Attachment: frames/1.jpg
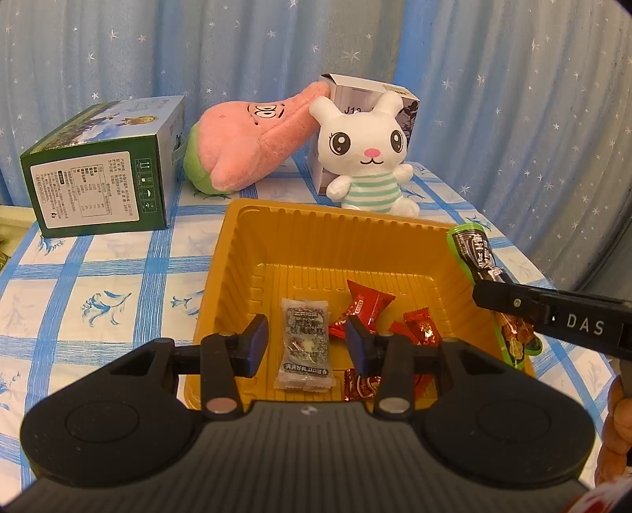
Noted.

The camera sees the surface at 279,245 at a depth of 12.3 inches.
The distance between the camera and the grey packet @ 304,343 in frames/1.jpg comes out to 9.1 inches.
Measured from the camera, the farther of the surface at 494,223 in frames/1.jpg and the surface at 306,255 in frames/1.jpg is the surface at 494,223 in frames/1.jpg.
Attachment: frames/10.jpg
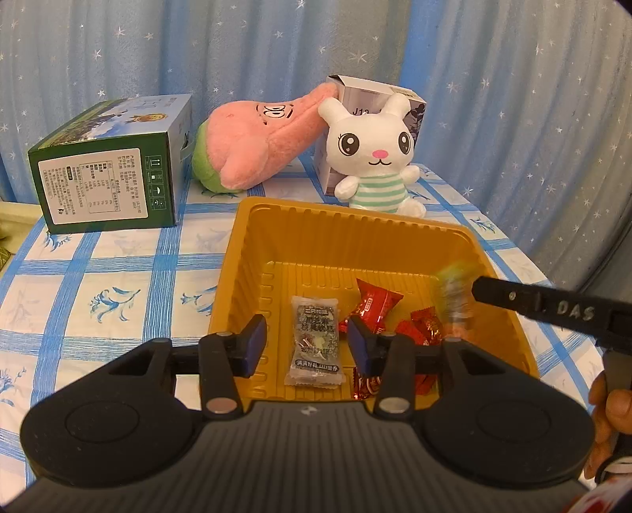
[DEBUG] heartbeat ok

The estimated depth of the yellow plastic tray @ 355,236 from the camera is 12.5 inches.
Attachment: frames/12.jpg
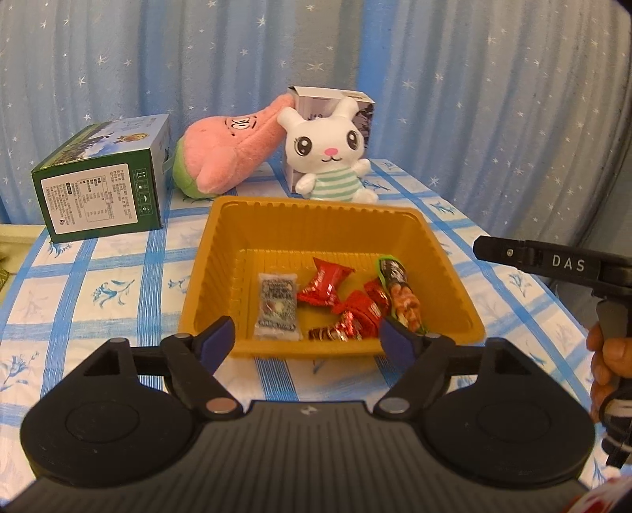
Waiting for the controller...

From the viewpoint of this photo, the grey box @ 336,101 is 17.3 inches away.
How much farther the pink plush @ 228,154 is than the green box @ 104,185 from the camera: 3.9 inches.
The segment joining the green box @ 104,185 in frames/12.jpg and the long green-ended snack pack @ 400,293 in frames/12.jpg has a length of 16.0 inches.
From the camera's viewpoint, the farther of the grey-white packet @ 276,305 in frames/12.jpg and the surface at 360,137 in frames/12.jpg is the surface at 360,137 in frames/12.jpg.
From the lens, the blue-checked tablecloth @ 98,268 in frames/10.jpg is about 10.8 inches away.
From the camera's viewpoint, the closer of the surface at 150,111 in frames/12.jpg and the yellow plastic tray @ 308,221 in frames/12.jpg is the yellow plastic tray @ 308,221 in frames/12.jpg.
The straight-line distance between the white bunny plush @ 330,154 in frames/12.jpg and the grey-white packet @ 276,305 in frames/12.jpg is 9.5 inches.
